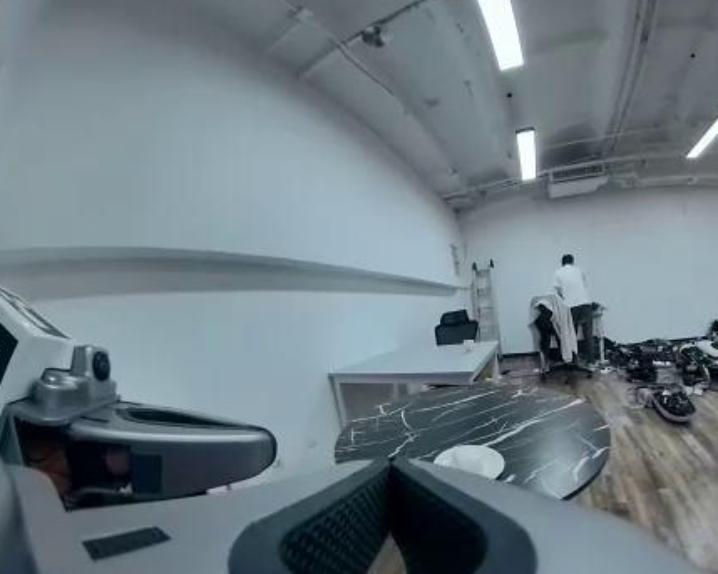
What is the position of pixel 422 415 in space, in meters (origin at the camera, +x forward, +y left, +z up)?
(0.754, -0.207, -0.429)

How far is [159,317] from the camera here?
3.215 feet

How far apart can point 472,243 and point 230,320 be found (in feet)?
14.903

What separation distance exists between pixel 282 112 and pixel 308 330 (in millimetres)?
1481

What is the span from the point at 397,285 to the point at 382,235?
1.965ft

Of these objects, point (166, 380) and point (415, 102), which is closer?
point (166, 380)

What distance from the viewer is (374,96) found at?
2109 millimetres

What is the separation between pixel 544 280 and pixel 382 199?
3293 mm

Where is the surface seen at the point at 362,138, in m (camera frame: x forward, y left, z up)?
(2.396, -0.002, 1.477)

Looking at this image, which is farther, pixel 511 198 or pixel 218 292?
pixel 511 198

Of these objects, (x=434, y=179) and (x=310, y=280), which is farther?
(x=434, y=179)

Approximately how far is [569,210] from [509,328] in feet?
7.991

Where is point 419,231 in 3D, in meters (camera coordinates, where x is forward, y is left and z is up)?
(3.074, -0.729, 0.695)

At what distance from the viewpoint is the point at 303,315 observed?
5.340 ft

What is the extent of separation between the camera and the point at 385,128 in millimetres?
2555

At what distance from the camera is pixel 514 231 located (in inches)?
162.97

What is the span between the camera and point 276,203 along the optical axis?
57.06 inches

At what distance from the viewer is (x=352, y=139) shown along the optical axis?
2240mm

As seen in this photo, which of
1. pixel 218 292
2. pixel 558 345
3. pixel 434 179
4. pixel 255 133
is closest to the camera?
pixel 218 292

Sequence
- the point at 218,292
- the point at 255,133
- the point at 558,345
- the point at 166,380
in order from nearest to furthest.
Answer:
the point at 166,380
the point at 218,292
the point at 255,133
the point at 558,345

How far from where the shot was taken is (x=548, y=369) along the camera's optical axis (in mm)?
2720

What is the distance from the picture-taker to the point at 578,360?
2.481 metres

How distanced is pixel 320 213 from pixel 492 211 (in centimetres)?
399.3
